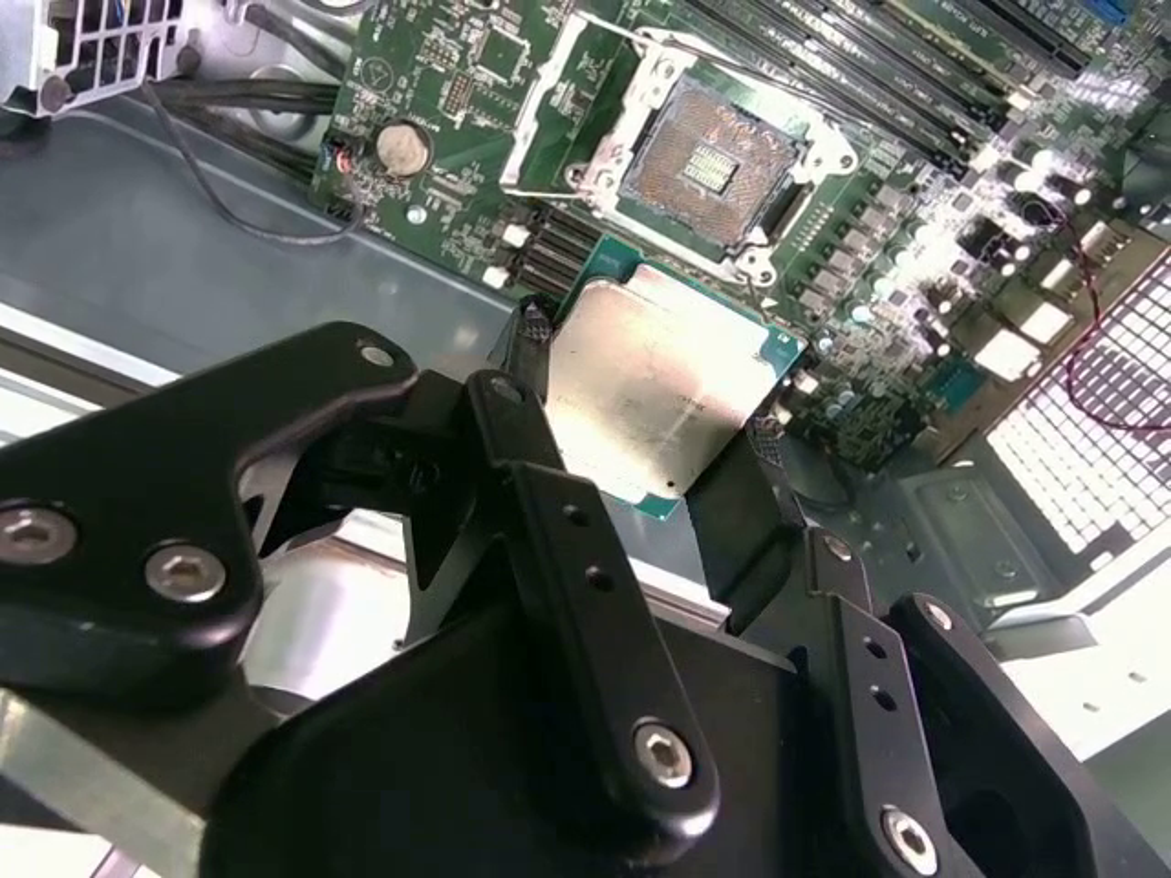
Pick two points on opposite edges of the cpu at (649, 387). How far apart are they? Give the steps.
Physical size ≈ 4.4 cm
Endpoints: (552, 335), (735, 433)
Apparent size = √((735 - 552)² + (433 - 335)²) = 208 px
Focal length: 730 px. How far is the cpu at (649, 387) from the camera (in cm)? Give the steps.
Depth = focal length · physical size / apparent size = 730 · 4.4 / 208 = 15.4 cm
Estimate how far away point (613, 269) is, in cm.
15.3
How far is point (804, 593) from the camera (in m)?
0.111
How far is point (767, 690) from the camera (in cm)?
8.9
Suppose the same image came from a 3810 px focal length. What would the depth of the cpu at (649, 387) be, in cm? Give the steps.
Depth = focal length · physical size / apparent size = 3810 · 4.4 / 208 = 80.6 cm
